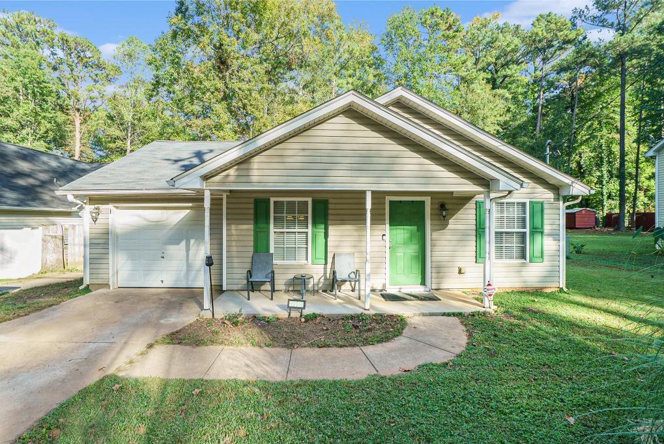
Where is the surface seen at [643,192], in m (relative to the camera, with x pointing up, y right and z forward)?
(2.89, 30.00, 30.11)

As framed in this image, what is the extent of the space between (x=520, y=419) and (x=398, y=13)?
85.5 feet

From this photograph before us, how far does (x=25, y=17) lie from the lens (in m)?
22.9

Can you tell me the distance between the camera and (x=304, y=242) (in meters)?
7.10

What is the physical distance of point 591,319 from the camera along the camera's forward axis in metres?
5.44

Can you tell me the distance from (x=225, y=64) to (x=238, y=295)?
1484 centimetres

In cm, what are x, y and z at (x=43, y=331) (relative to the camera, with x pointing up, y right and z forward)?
(-172, -452, 491)

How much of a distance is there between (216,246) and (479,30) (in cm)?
2569

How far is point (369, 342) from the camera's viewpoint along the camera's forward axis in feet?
15.0

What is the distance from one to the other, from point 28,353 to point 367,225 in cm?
523

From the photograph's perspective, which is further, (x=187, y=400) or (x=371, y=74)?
(x=371, y=74)

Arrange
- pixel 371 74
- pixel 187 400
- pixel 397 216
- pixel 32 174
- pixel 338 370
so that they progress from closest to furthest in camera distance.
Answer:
pixel 187 400
pixel 338 370
pixel 397 216
pixel 32 174
pixel 371 74

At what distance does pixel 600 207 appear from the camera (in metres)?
30.7

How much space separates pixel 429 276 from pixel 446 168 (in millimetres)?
2659

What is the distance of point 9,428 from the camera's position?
2695 millimetres

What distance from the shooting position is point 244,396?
3.13 meters

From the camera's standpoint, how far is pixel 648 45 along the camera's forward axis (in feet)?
66.5

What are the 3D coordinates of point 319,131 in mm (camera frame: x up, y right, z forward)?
(1644, -225, 5676)

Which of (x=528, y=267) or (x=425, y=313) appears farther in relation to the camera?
(x=528, y=267)

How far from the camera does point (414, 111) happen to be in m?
7.39

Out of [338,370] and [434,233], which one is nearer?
[338,370]

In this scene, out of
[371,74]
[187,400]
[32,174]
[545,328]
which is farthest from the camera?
[371,74]

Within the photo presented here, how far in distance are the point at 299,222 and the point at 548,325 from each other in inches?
198
